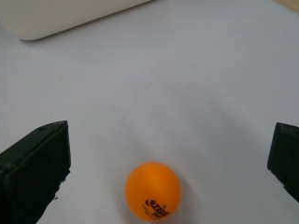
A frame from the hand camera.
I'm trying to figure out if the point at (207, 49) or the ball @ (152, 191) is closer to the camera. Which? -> ball @ (152, 191)
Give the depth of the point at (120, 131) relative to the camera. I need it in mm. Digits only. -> 193
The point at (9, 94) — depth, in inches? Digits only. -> 8.9
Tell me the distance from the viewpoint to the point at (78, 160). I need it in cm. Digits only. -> 18.0
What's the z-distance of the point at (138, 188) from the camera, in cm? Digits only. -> 12.9
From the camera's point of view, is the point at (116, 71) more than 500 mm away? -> No
